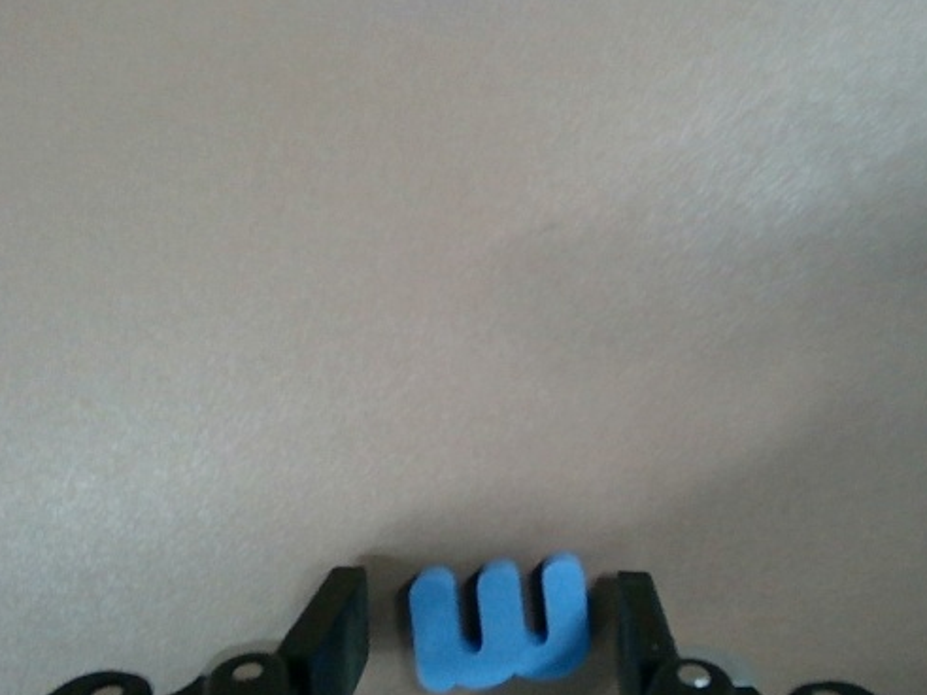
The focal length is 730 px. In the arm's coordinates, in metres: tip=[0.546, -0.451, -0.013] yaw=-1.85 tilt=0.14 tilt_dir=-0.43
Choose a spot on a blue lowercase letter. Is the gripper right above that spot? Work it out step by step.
Blue lowercase letter: at (495, 626)
Where the gripper would land: (490, 628)
Gap right in the picture ≈ 0.002 m
Gap up in the picture ≈ 0.005 m
Picture right, in the arm's axes = (cos(yaw), sin(yaw)) = (cos(-1.85), sin(-1.85)) = (-0.276, -0.961)
Picture up, in the arm's axes = (-sin(yaw), cos(yaw)) = (0.961, -0.276)
Move = gap right × picture right + gap up × picture up = 0.002 × (-0.276, -0.961) + 0.005 × (0.961, -0.276) = (0.004, -0.003) m
New position = tip + move = (0.546, -0.451) + (0.004, -0.003) = (0.550, -0.454) m
Length of the move = √(0.004² + (-0.003)²) = 0.005 m
Lined up (within 0.02 m)? 0.005 < 0.02, so yes
